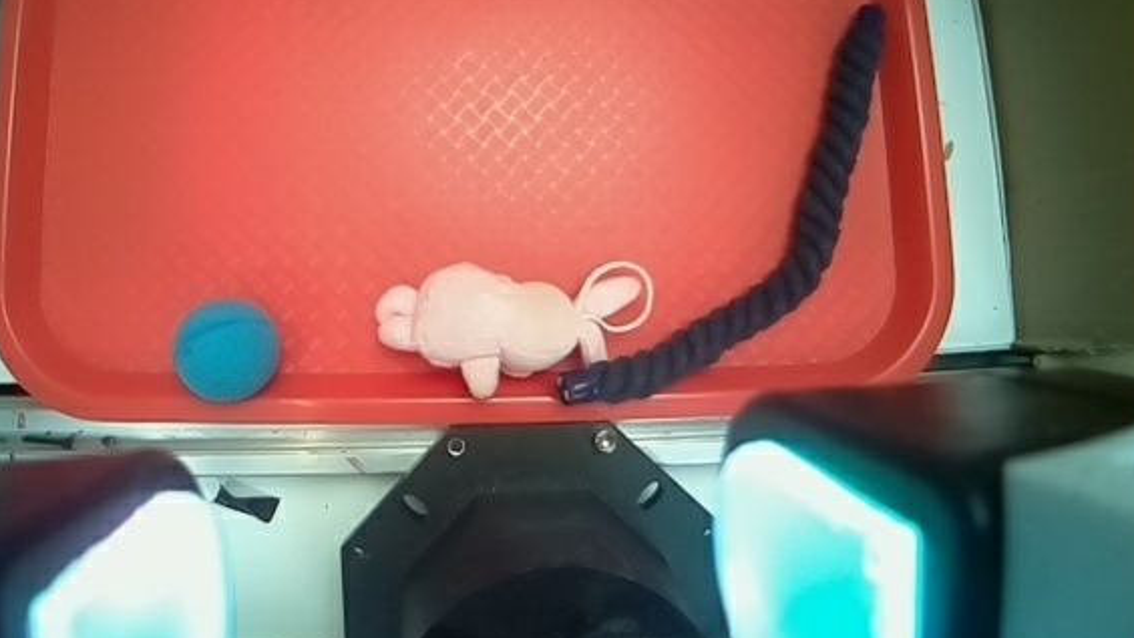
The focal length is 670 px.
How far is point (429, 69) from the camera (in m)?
0.288
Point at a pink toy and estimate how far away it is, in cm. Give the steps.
Pixel: (477, 323)
Edges: (379, 333), (634, 329)
Apparent span = sqrt((634 - 379)^2 + (333 - 329)^2) = 255 px
True span ≈ 10.4 cm
Depth = focal length * true span / apparent span = 670 * 10.4 / 255 = 27.3 cm
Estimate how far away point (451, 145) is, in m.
0.286
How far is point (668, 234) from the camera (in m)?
0.286
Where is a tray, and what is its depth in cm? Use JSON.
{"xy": [280, 97], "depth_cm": 28.5}
